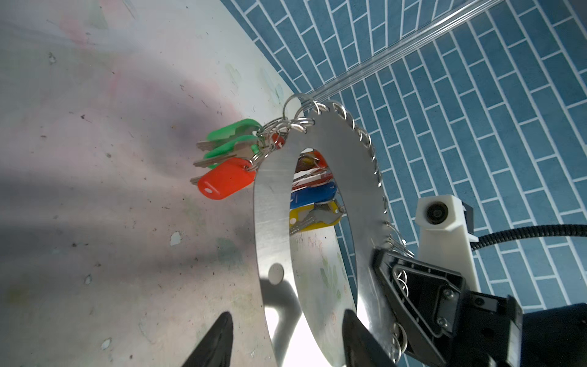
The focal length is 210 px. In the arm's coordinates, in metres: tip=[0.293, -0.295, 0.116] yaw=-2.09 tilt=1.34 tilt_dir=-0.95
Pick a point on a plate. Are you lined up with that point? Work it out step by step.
Plate: pixel (273, 222)
Spot straight below the gripper: (283, 320)
Error right in the picture ≈ -0.023 m
Error up in the picture ≈ 0.033 m
Picture right, in the arm's axes = (cos(yaw), sin(yaw)) = (cos(-2.09), sin(-2.09)) = (-0.496, -0.868)
Picture up, in the arm's axes = (-sin(yaw), cos(yaw)) = (0.868, -0.496)
Move = error right · picture right + error up · picture up = -0.023 · (-0.496, -0.868) + 0.033 · (0.868, -0.496) = (0.040, 0.004) m
New position = tip + move = (0.293, -0.295) + (0.040, 0.004) = (0.333, -0.291) m
Length of the move = √(0.040² + 0.004²) = 0.040 m
Lined up (within 0.02 m)? 0.040 ≥ 0.02, so no
